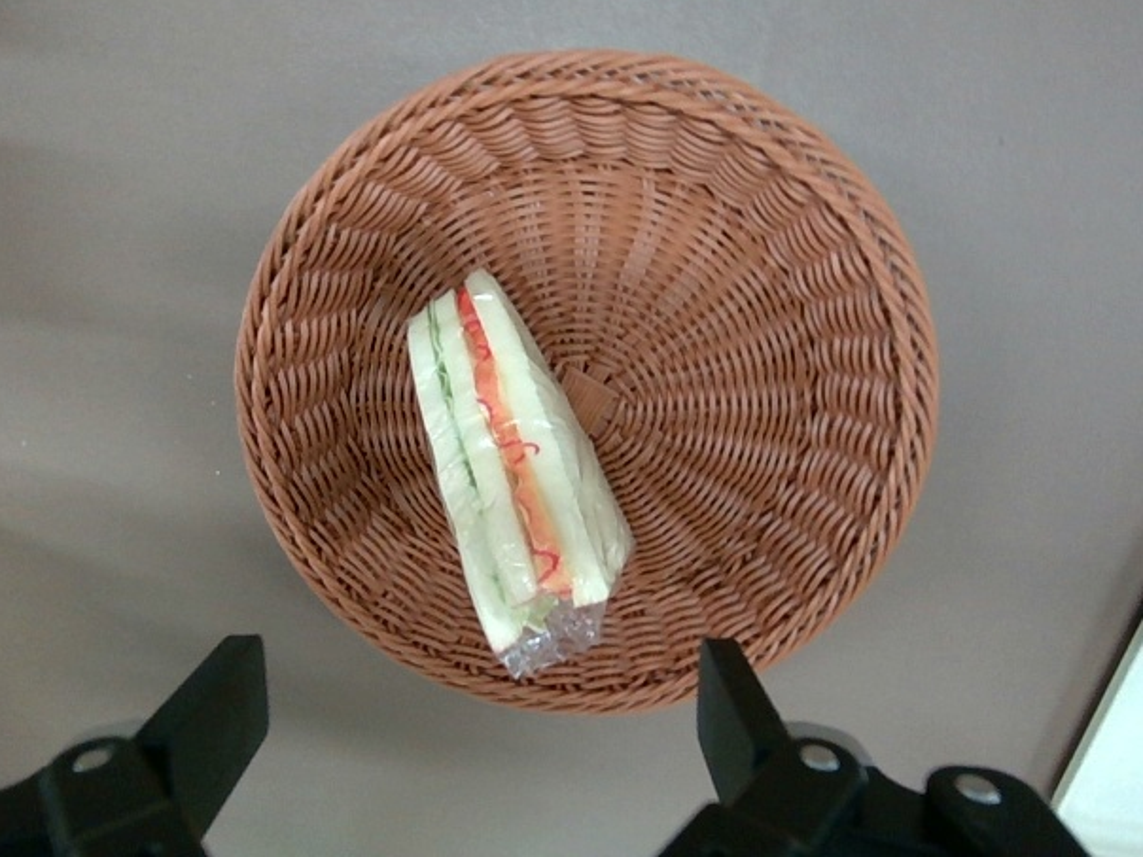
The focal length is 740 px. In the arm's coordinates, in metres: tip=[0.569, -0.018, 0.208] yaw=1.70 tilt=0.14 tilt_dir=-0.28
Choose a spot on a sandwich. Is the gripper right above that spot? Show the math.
Sandwich: pixel (513, 460)
Going straight down, the gripper lands at: (524, 465)
Offset right in the picture ≈ -0.004 m
Offset up in the picture ≈ 0.001 m
Picture right, in the arm's axes = (cos(yaw), sin(yaw)) = (cos(1.70), sin(1.70)) = (-0.129, 0.992)
Picture up, in the arm's axes = (-sin(yaw), cos(yaw)) = (-0.992, -0.129)
Move = offset right · picture right + offset up · picture up = -0.004 · (-0.129, 0.992) + 0.001 · (-0.992, -0.129) = (0.000, -0.004) m
Goal = tip + move = (0.569, -0.018) + (0.000, -0.004) = (0.569, -0.022) m
Distance to move = √(0.000² + (-0.004)²) = 0.004 m
Lined up (within 0.02 m)? 0.004 < 0.02, so yes
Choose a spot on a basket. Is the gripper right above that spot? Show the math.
Basket: pixel (767, 328)
Going straight down, the gripper lands at: (524, 465)
Offset right in the picture ≈ 0.104 m
Offset up in the picture ≈ 0.036 m
Picture right, in the arm's axes = (cos(yaw), sin(yaw)) = (cos(1.70), sin(1.70)) = (-0.129, 0.992)
Picture up, in the arm's axes = (-sin(yaw), cos(yaw)) = (-0.992, -0.129)
Move = offset right · picture right + offset up · picture up = 0.104 · (-0.129, 0.992) + 0.036 · (-0.992, -0.129) = (-0.049, 0.099) m
Goal = tip + move = (0.569, -0.018) + (-0.049, 0.099) = (0.520, 0.081) m
Distance to move = √((-0.049)² + 0.099²) = 0.110 m
Lined up (within 0.02 m)? 0.110 ≥ 0.02, so no
